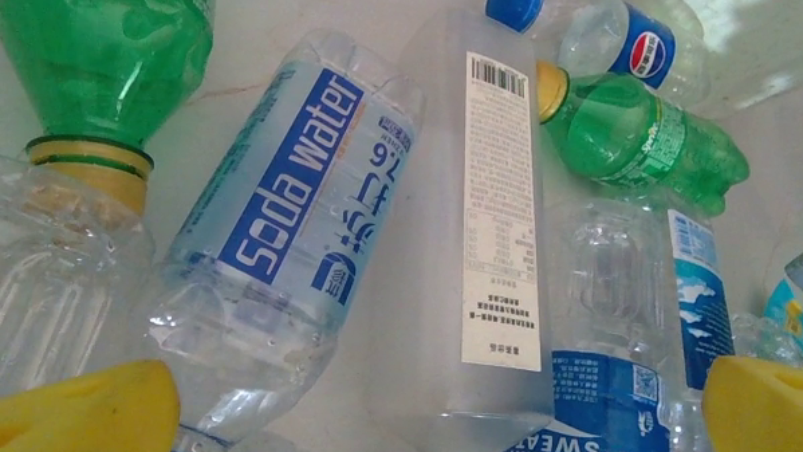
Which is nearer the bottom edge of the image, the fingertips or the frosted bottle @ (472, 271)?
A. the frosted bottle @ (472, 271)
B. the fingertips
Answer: B
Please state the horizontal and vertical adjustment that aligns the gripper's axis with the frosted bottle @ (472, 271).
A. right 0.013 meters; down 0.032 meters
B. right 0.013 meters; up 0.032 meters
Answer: A
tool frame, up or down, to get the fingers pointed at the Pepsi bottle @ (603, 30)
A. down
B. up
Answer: B
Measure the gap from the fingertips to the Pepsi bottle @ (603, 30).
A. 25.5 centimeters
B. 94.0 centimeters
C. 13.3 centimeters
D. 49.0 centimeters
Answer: A
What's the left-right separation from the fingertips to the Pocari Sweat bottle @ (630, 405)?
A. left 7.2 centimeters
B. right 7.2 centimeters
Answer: B
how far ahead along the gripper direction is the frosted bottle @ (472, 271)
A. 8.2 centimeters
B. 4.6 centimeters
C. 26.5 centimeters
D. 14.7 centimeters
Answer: A
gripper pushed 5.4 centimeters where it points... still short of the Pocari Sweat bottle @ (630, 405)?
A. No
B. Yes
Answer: B
